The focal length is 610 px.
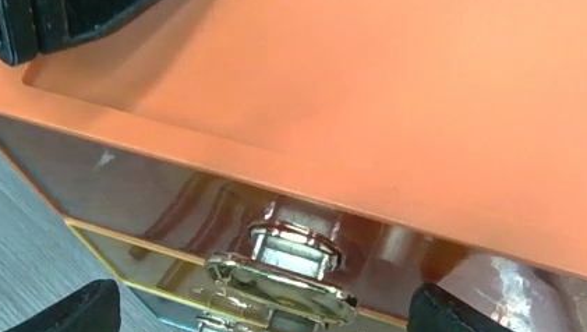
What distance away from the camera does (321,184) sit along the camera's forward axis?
0.122 meters

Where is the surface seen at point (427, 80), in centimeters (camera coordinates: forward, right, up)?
(13.8, 3.0, 1.9)

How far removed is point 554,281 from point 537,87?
44mm

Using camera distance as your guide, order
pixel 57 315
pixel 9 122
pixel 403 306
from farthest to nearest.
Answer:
pixel 403 306 > pixel 9 122 > pixel 57 315

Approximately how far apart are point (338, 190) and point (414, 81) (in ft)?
0.111

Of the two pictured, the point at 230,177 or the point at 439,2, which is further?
the point at 439,2

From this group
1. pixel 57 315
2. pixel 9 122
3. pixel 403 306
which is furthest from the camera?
pixel 403 306

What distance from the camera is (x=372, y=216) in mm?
120

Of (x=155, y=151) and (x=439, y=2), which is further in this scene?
(x=439, y=2)

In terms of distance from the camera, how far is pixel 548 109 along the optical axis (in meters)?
0.134

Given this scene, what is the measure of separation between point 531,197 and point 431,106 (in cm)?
2.9

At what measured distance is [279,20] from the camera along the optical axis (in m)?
0.146

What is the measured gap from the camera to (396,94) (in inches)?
5.37

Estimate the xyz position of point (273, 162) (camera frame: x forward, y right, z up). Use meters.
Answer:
(0.124, -0.004, 0.001)

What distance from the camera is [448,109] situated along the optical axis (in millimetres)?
134

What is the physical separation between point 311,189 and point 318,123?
0.018 metres

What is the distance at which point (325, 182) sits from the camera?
0.122 m

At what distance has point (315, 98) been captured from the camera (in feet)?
0.447

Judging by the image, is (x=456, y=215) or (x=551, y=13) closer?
(x=456, y=215)

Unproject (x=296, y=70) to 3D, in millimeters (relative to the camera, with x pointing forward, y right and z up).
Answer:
(140, 1, 21)

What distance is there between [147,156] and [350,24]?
0.188 ft

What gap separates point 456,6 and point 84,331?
112 mm

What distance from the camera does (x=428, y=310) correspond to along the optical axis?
0.428 ft
